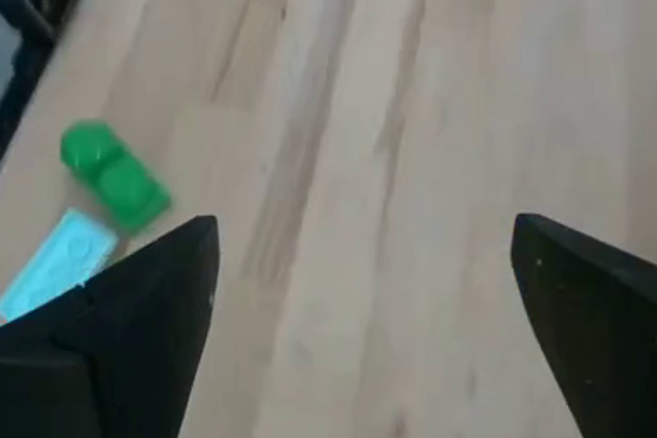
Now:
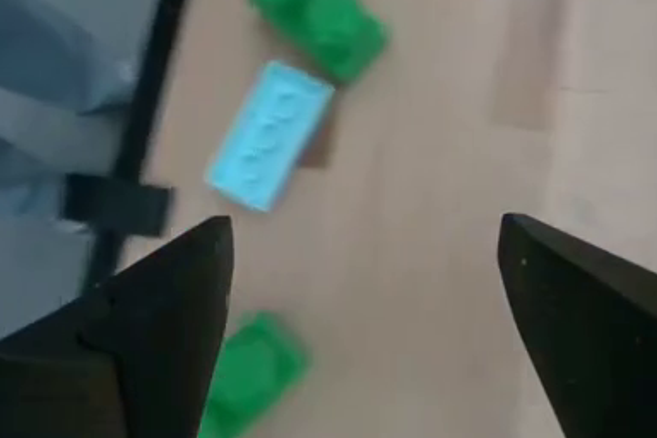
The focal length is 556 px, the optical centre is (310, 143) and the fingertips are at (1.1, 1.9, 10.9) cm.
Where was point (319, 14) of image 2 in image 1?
[110, 182]
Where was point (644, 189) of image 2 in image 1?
[347, 339]
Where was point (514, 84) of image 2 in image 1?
[264, 247]
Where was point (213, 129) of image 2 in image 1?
[11, 262]
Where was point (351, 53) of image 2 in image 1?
[134, 214]
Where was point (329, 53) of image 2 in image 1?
[117, 211]
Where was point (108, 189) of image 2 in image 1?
out of view
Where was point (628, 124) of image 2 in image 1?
[343, 286]
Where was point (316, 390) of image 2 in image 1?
out of view
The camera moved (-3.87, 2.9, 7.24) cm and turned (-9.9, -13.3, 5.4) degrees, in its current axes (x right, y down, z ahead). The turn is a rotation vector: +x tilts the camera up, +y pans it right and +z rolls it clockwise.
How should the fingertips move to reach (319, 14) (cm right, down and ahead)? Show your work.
In image 1: (110, 182)
Lens distortion: small
Without the rotation = (110, 182) rotated by (9.9, 13.3, -5.4) degrees = (247, 98)
Parallax in y = 98 − 14 = 84 px
Pixels from centre = 98 − 143 = -45 px
Depth = (focal length × move down − pixels from centre × move ahead) ÷ parallax = (556 × 2.9 − (-45) × 7.24) ÷ 84 = (1612.4 − (-325.8)) ÷ 84 = 1938.2 ÷ 84 = 23.1 cm
Right of the camera = (x − centre x) × depth ÷ focal length = (319 − 310) × 23.1 ÷ 556 = 0.4 cm
Down from the camera = (y − centre y) × depth ÷ focal length = (14 − 143) × 23.1 ÷ 556 = -5.4 cm
Offset = (right, down, depth) − fingertips = (0.4, -5.4, 23.1) − (1.1, 1.9, 10.9) = (-0.7, -7.3, 12.2) cm
Between the fingers? no
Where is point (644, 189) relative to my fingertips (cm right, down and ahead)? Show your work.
In image 1: (347, 339)
Lens distortion: small
Without the rotation = (347, 339) rotated by (9.9, 13.3, -5.4) degrees = (491, 232)
Parallax in x = 491 − 644 = -153 px
Pixels from centre = 491 − 310 = 181 px
Depth = (focal length × move right − pixels from centre × move ahead) ÷ parallax = (556 × (-3.87) − 181 × 7.24) ÷ (-153) = (-2151.72 − 1310.44) ÷ (-153) = -3462.16 ÷ (-153) = 22.6 cm
Right of the camera = (x − centre x) × depth ÷ focal length = (644 − 310) × 22.6 ÷ 556 = 13.6 cm
Down from the camera = (y − centre y) × depth ÷ focal length = (189 − 143) × 22.6 ÷ 556 = 1.9 cm
Offset = (right, down, depth) − fingertips = (13.6, 1.9, 22.6) − (1.1, 1.9, 10.9) = (12.5, 0.0, 11.7) cm
Between the fingers? no
